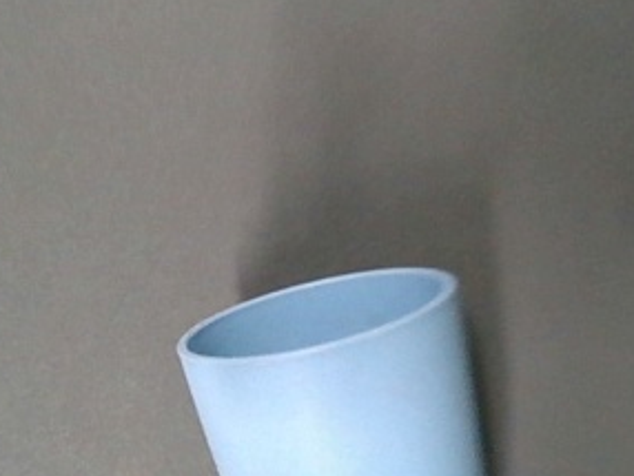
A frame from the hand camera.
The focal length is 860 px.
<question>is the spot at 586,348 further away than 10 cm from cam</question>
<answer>yes</answer>
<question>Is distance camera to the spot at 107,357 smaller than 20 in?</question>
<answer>yes</answer>
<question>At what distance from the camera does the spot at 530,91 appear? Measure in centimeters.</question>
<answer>roughly 28.0 cm</answer>
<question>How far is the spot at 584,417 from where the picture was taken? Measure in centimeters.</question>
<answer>roughly 28.4 cm</answer>
